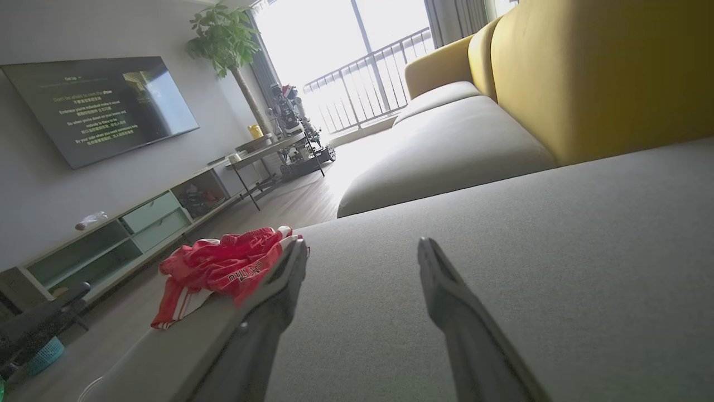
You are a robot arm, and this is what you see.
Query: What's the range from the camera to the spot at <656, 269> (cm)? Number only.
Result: 21.8
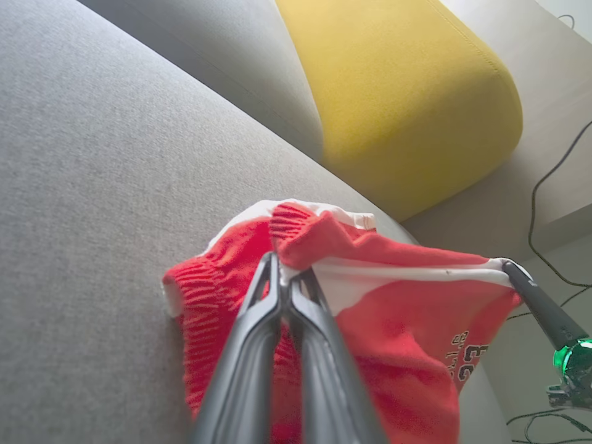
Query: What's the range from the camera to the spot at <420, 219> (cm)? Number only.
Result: 84.5
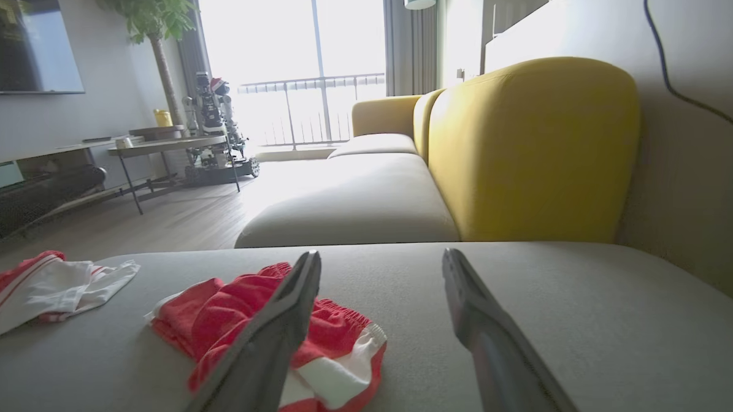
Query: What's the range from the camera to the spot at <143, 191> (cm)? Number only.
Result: 296.7
